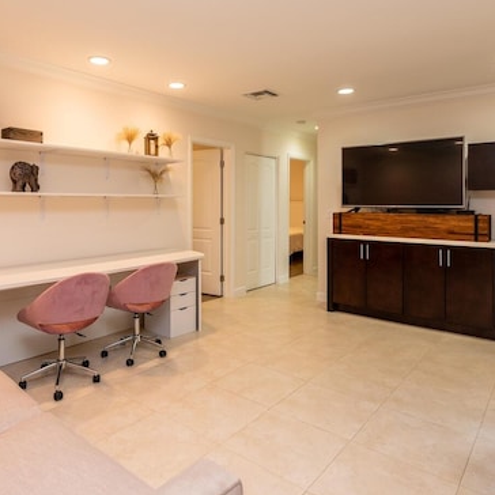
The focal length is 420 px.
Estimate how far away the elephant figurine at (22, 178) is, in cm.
330.3
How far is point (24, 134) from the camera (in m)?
3.195
